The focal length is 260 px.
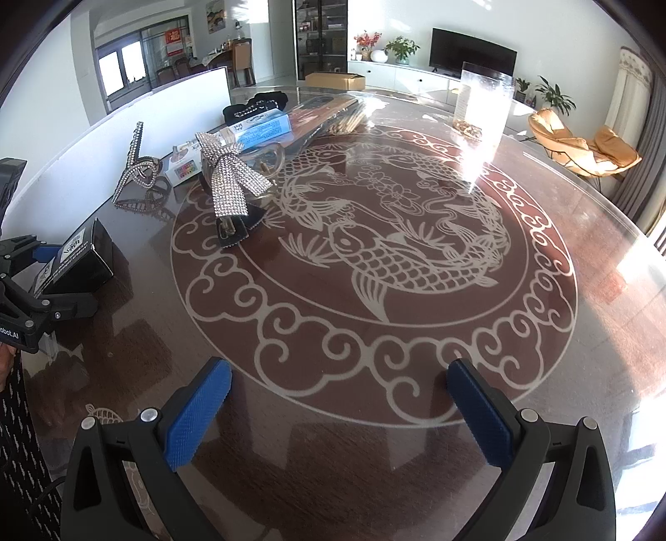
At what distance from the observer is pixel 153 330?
126mm

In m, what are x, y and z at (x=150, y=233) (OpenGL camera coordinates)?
(-0.164, 0.046, -0.178)

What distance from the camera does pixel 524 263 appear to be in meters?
0.156

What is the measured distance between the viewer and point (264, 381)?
0.113 metres

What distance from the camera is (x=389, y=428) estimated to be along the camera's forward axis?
0.329ft

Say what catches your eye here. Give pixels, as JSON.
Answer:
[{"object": "box", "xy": [78, 262]}, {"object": "tall clear container", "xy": [482, 100]}, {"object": "glass-topped table", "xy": [417, 332]}]

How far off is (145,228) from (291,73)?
465.1 cm

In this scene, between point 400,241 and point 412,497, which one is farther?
point 400,241

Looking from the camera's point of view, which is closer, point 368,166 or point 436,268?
point 436,268

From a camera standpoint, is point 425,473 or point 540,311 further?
point 540,311

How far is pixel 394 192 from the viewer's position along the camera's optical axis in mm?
200

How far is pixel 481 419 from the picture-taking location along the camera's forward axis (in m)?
0.074

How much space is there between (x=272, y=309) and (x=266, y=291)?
0.043 feet

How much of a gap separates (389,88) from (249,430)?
3.160 meters

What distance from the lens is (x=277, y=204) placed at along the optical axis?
0.623 ft

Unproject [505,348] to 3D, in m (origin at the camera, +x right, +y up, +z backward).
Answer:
(0.095, -0.036, -0.120)

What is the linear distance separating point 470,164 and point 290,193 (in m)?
0.209

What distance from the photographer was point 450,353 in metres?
0.120
